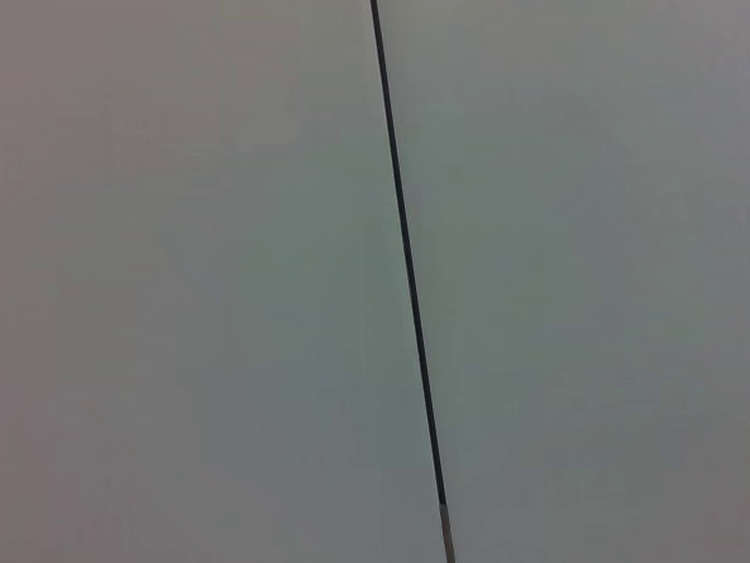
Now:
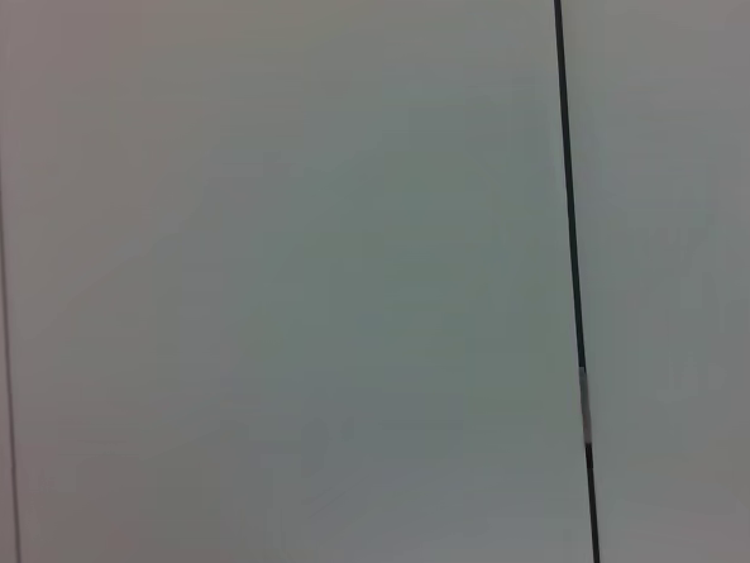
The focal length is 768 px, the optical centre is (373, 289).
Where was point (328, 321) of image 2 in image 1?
[188, 477]
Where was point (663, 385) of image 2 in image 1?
[522, 522]
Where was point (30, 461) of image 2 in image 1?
out of view
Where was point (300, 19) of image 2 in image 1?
[150, 175]
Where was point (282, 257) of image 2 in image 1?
[139, 411]
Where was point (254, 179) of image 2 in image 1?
[108, 332]
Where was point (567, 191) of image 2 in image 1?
[416, 334]
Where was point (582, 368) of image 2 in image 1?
[445, 509]
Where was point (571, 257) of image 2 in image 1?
[425, 398]
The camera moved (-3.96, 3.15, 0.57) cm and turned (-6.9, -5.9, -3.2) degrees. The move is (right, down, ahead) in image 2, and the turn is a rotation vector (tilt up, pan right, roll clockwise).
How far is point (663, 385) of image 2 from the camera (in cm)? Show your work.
In image 1: (522, 522)
Lens distortion: small
Corrected for the turn = (522, 522) rotated by (6.9, 5.9, 3.2) degrees = (590, 438)
Parallax in x = 590 − 663 = -73 px
Pixels from centre = 590 − 373 = 217 px
Depth = (focal length × move right − pixels from centre × move ahead) ÷ parallax = (768 × (-3.96) − 217 × 0.57) ÷ (-73) = (-3041.28 − 123.69) ÷ (-73) = -3164.97 ÷ (-73) = 43.4 cm
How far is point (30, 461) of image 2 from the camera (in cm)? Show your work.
In image 1: out of view, so can't triangulate
Estimated depth ≈ 56.8 cm
